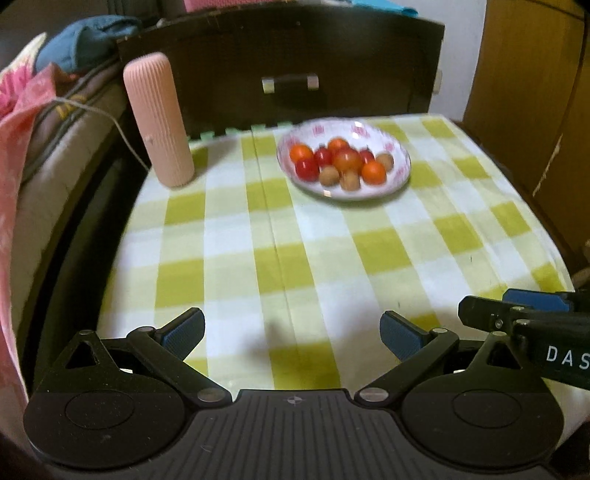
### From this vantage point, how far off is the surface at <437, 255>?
Around 11.2 inches.

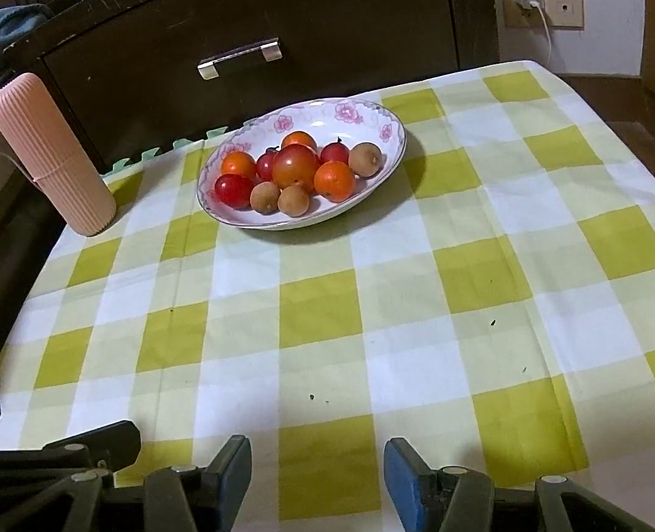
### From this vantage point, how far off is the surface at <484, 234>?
Around 12.2 inches.

